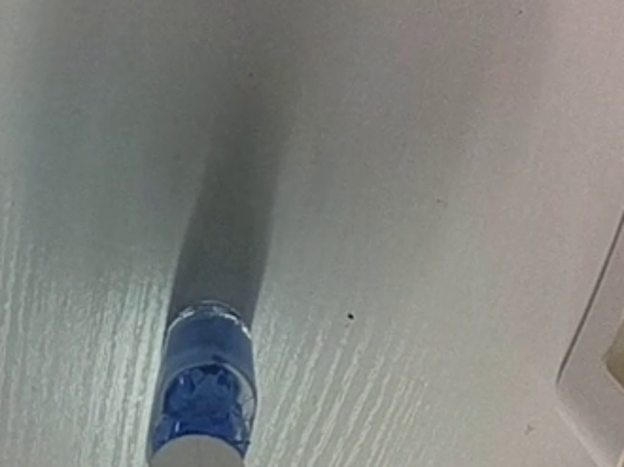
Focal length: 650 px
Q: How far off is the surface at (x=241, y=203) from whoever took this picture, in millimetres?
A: 147 millimetres
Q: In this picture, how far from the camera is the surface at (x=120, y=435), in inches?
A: 6.3 inches
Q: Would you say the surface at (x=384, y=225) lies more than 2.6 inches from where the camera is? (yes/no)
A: yes
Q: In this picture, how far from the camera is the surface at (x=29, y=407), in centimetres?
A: 15.4 centimetres
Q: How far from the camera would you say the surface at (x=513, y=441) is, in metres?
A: 0.178 metres
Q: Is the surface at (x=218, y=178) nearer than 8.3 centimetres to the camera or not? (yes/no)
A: no
